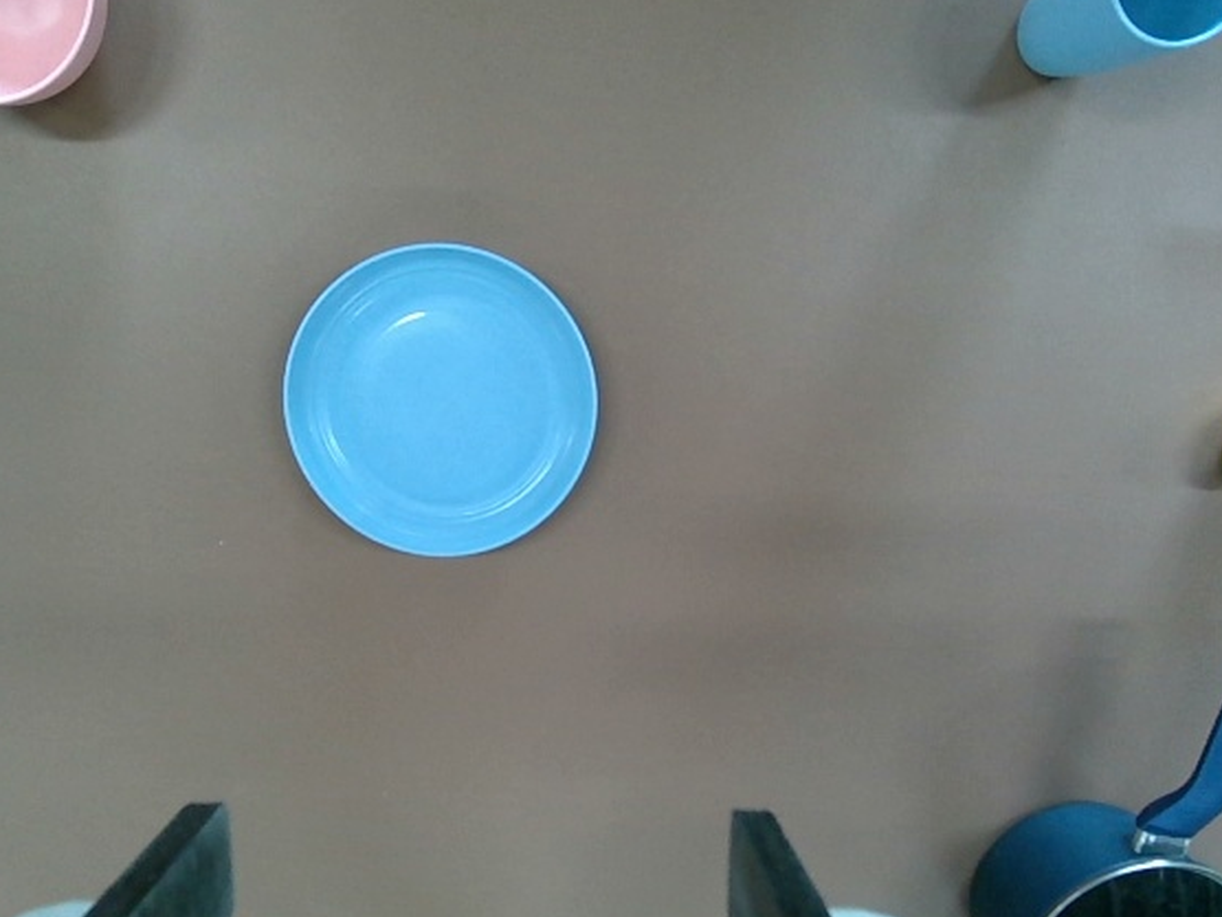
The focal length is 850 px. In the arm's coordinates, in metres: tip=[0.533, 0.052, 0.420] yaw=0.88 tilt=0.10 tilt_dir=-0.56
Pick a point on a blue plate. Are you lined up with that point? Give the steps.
Blue plate: pixel (440, 401)
Where the gripper would land: (513, 480)
Offset right in the image ≈ -0.047 m
Offset up in the image ≈ 0.053 m
Image right, in the arm's axes = (cos(yaw), sin(yaw)) = (cos(0.88), sin(0.88)) = (0.637, 0.771)
Image up, in the arm's axes = (-sin(yaw), cos(yaw)) = (-0.771, 0.637)
Move = offset right · image right + offset up · image up = -0.047 · (0.637, 0.771) + 0.053 · (-0.771, 0.637) = (-0.071, -0.002) m
Goal = tip + move = (0.533, 0.052) + (-0.071, -0.002) = (0.462, 0.050) m
Distance to move = √((-0.071)² + (-0.002)²) = 0.071 m
Lined up (within 0.02 m)? 0.071 ≥ 0.02, so no
